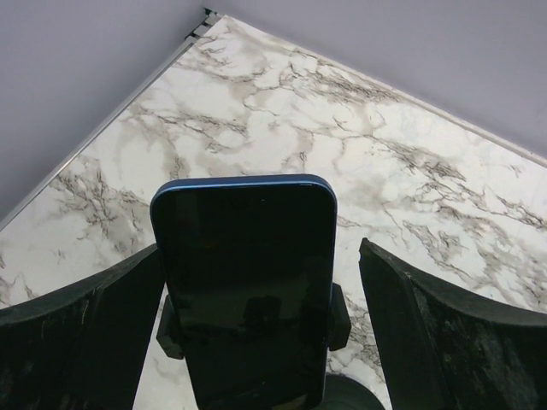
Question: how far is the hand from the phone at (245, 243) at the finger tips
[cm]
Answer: 2.0 centimeters

